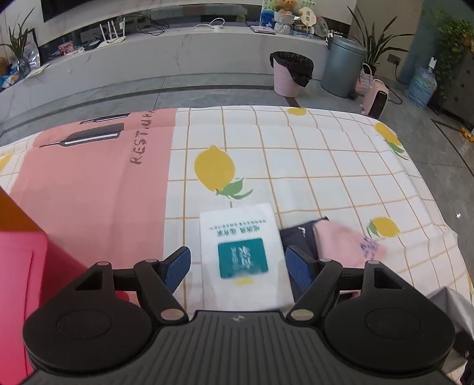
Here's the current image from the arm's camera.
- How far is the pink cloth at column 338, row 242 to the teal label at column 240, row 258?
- Approx. 3.4 inches
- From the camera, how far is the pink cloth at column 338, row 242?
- Approx. 7.1 inches
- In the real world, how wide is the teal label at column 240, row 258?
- Approx. 1.5 inches
